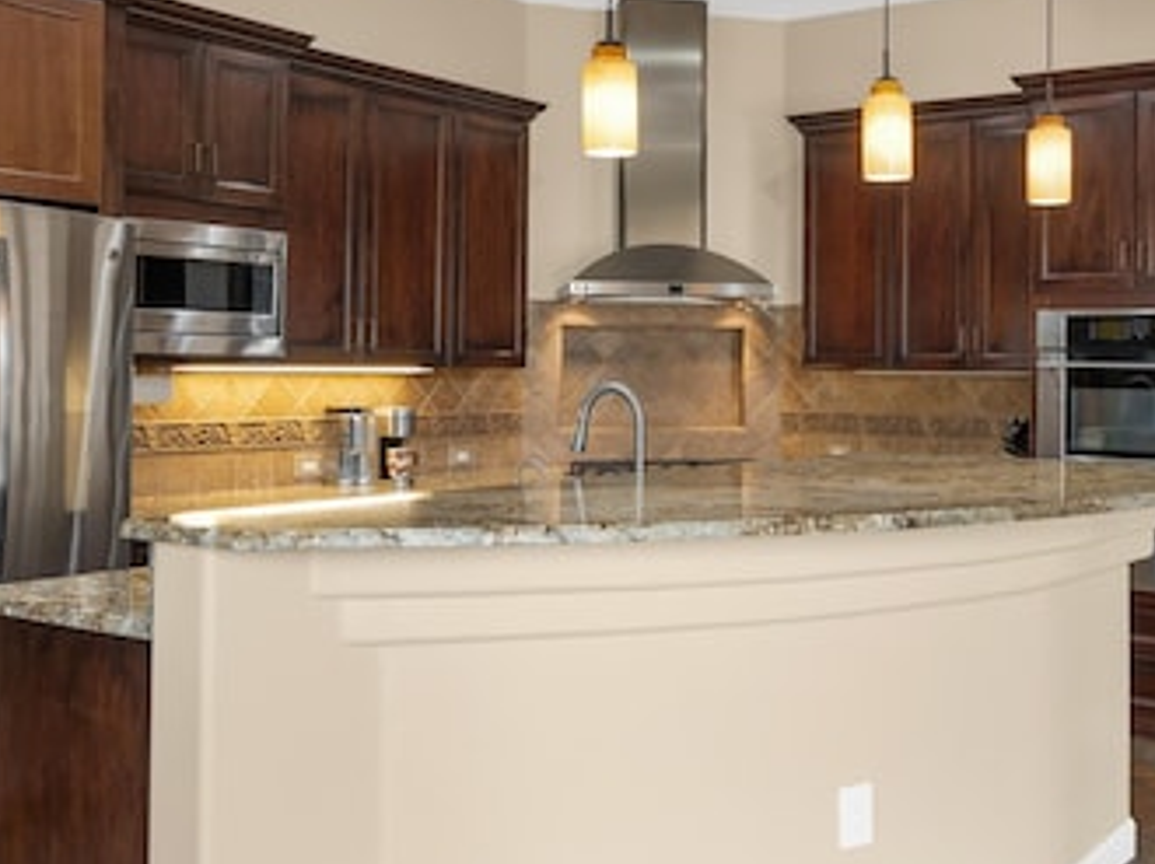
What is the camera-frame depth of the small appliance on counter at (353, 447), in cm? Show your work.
Edges: (347, 407), (355, 486)
Actual size across the line of sight ~ 30.5 cm
Size in the image = sqrt((355 - 347)**2 + (486 - 407)**2) = 79 px
Focal length ~ 1390 px
Depth = focal length * actual size / size in the image = 1390 * 30.5 / 79 = 536.6 cm
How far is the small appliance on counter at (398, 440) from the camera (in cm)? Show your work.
Edges: (397, 404), (397, 485)
Actual size across the line of sight ~ 32.4 cm
Size in the image = 485 - 404 = 81 px
Depth = focal length * actual size / size in the image = 1390 * 32.4 / 81 = 556.0 cm
